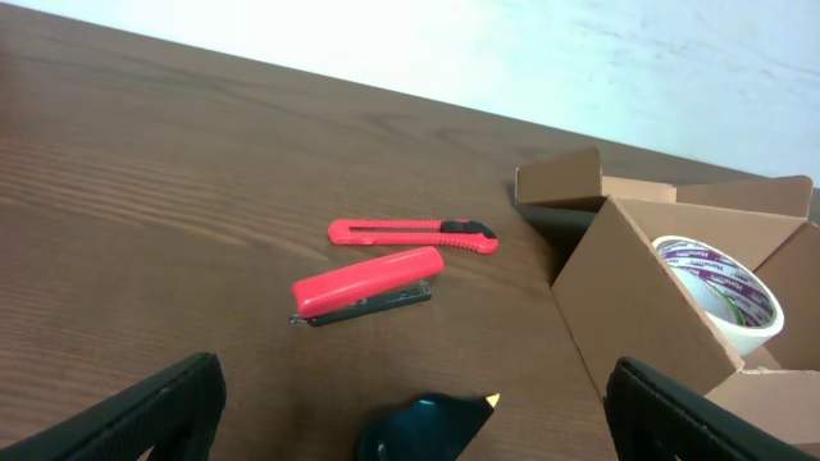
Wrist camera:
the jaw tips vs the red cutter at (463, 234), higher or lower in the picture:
lower
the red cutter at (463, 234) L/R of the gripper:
right
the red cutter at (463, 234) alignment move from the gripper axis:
right: 0.04 m / down: 0.09 m
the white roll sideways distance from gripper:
right: 0.23 m
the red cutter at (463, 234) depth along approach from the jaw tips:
0.25 m
